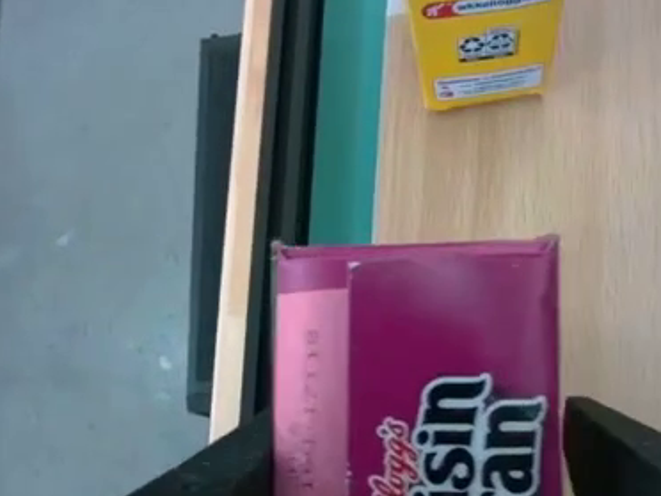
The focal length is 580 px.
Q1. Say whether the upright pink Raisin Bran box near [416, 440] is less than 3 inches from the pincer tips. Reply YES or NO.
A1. YES.

